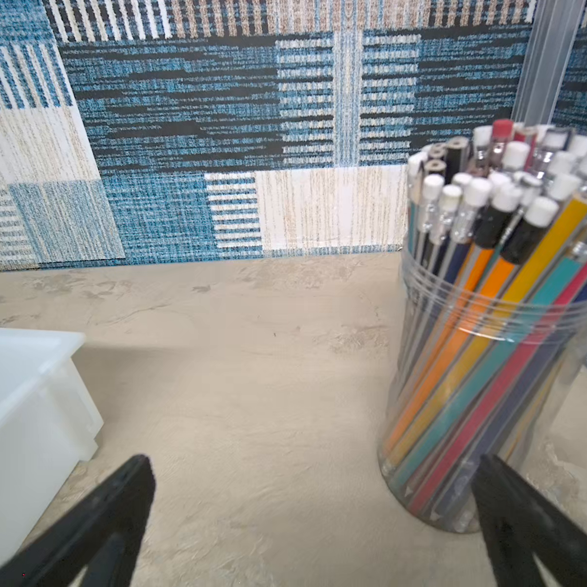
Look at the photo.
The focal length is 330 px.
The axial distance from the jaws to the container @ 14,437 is 0.06 m.
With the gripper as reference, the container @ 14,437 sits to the left.
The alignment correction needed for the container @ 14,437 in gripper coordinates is 0.15 m left and 0.05 m down.
